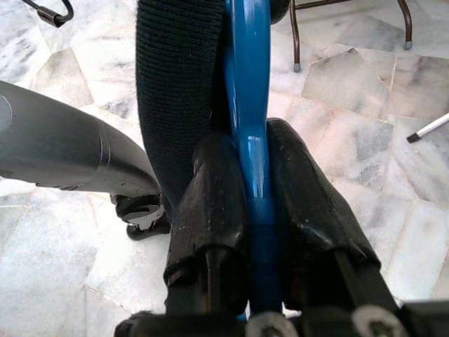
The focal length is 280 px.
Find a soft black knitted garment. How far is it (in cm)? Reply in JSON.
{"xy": [178, 31], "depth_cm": 7.5}
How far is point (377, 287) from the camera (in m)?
0.07
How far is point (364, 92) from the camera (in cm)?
102.8
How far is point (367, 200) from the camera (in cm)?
85.1
